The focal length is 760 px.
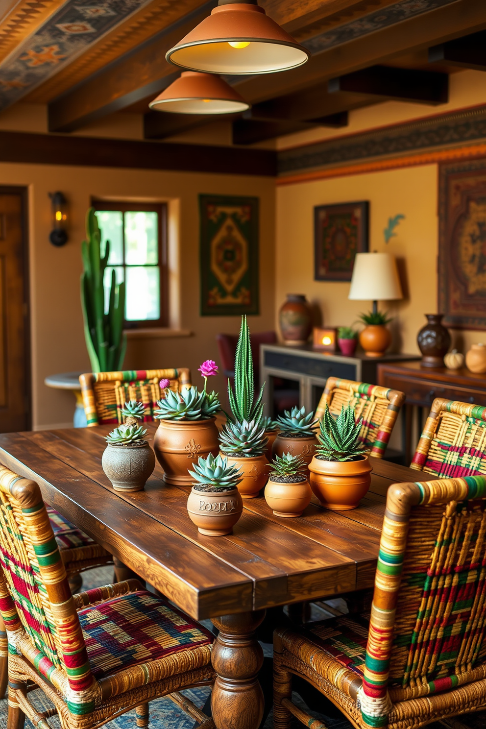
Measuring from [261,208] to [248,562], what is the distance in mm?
5436

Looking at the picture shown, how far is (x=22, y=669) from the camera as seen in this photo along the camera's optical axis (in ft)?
6.20

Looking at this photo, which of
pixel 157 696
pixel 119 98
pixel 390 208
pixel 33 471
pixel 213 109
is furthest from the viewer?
pixel 390 208

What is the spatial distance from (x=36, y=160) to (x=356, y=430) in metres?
4.62

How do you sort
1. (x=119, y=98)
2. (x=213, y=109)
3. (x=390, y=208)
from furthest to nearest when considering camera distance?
(x=390, y=208)
(x=119, y=98)
(x=213, y=109)

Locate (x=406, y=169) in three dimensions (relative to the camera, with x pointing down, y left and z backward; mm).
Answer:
(-1335, -1123, -5195)

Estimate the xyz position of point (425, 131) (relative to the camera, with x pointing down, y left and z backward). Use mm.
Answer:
(-1539, -1200, -4996)

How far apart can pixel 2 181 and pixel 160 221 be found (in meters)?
1.37

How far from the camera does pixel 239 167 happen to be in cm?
656

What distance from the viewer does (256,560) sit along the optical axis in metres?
1.58

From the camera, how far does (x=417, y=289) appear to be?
515cm

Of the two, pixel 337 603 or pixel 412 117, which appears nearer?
pixel 337 603

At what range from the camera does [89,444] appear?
2719 mm

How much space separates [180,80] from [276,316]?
4.17 m

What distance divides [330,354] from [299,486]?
3.38 meters

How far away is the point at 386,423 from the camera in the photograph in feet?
8.75

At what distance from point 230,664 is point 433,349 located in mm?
3239

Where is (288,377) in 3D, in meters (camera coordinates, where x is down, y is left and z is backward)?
(0.10, -0.34, -5.66)

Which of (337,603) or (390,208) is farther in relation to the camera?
(390,208)

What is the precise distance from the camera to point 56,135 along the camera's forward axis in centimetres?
582

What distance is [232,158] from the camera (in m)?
6.53

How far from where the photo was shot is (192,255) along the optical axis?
6398mm

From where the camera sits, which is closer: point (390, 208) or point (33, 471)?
point (33, 471)
